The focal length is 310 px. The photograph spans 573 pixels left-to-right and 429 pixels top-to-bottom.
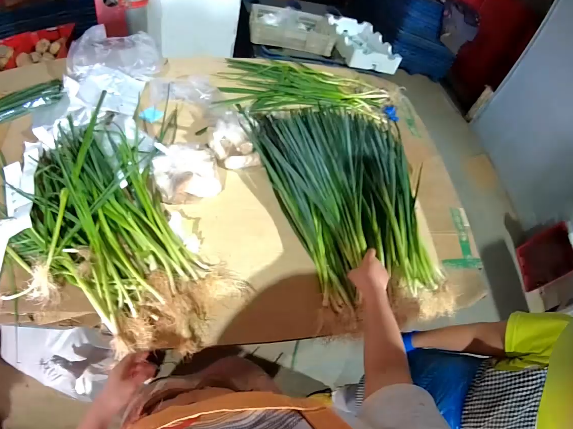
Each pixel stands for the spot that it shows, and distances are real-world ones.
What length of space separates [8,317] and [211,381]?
1.701ft

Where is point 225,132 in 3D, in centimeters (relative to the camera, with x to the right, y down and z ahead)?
(-16.1, -22.8, 83.2)

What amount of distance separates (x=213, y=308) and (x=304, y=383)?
982mm

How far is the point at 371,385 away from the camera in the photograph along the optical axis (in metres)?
0.427

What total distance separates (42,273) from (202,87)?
2.483ft

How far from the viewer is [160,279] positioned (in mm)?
605

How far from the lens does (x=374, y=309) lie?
55.3 cm

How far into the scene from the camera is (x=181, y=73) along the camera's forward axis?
102.9cm

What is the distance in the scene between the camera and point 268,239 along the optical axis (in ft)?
2.543

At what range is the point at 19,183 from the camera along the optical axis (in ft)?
2.068

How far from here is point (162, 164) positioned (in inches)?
29.41

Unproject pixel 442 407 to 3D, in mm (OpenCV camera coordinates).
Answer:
(379, 409, 543)

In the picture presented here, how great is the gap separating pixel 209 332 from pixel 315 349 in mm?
1233

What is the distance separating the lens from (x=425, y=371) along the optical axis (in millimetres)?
696

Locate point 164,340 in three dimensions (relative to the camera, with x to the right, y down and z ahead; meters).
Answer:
(-0.247, 0.265, 0.580)

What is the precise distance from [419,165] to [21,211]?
124.4cm

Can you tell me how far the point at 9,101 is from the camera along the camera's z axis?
0.663m
